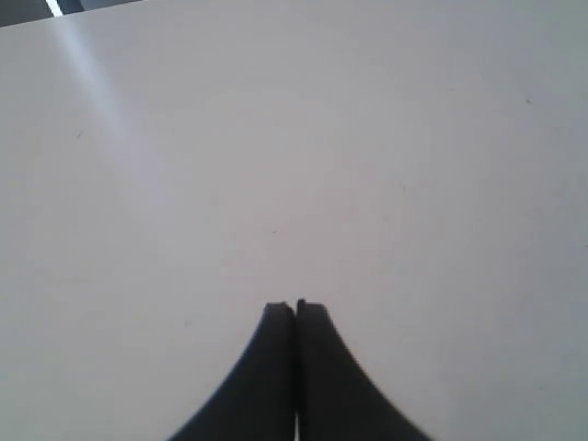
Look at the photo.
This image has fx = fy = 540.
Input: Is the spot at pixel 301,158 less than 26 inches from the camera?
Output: yes
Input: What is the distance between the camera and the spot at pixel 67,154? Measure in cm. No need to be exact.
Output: 45 centimetres
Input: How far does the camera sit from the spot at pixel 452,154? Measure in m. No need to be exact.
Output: 0.36 metres
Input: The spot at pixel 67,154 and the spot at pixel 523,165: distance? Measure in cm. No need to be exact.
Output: 35 centimetres
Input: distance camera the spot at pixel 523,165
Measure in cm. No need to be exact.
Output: 34 centimetres
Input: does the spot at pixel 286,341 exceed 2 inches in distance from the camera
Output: yes
